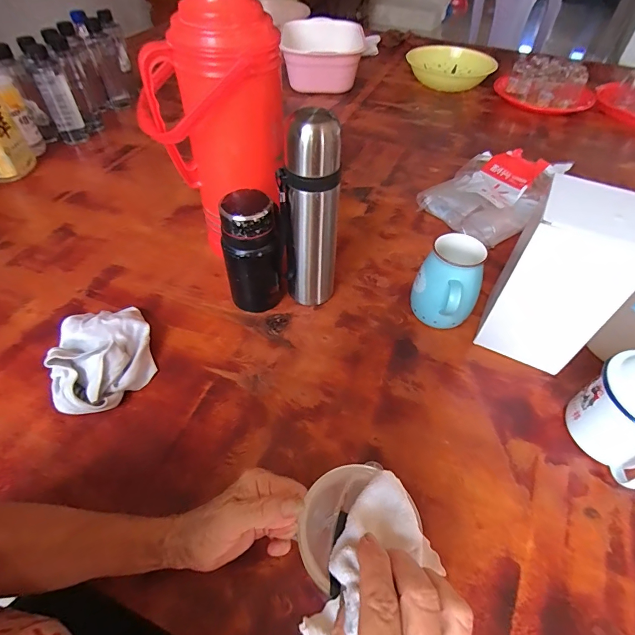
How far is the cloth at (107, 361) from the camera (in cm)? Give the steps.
Endpoints: (43, 365), (156, 365)
Actual size ≈ 13.7 cm
Apparent size = 156 − 43 = 113 px
Focal length ≈ 390 px
Distance = focal length × actual size ÷ apparent size = 390 × 13.7 ÷ 113 = 47.3 cm
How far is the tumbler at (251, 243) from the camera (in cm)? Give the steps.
Endpoints: (245, 189), (259, 312)
Actual size ≈ 16.4 cm
Apparent size = √((259 − 245)² + (312 − 189)²) = 124 px
Distance = focal length × actual size ÷ apparent size = 390 × 16.4 ÷ 124 = 51.6 cm
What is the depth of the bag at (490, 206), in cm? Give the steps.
Endpoints: (417, 203), (572, 163)
Actual size ≈ 29.1 cm
Apparent size = √((572 − 417)² + (203 − 163)²) = 160 px
Distance = focal length × actual size ÷ apparent size = 390 × 29.1 ÷ 160 = 70.9 cm
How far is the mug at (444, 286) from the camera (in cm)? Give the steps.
Endpoints: (469, 235), (430, 327)
Actual size ≈ 12.9 cm
Apparent size = √((469 − 430)² + (327 − 235)²) = 100 px
Distance = focal length × actual size ÷ apparent size = 390 × 12.9 ÷ 100 = 50.3 cm
